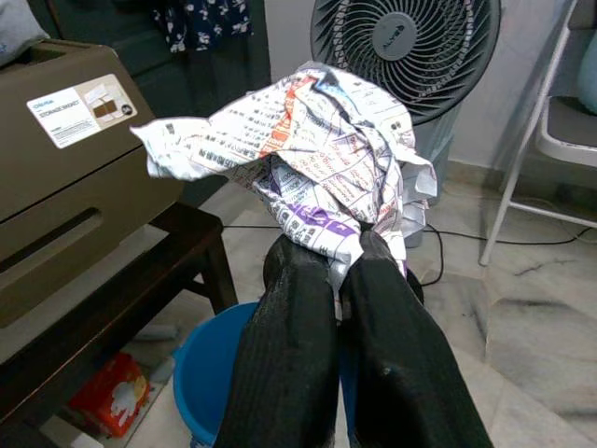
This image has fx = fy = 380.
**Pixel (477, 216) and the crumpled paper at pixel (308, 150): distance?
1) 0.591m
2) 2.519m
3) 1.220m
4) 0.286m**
3

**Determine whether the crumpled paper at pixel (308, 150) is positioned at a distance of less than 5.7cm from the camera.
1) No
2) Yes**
1

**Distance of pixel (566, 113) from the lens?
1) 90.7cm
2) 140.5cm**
1

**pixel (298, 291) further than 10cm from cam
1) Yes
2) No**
2

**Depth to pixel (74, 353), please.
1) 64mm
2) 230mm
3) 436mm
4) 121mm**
3

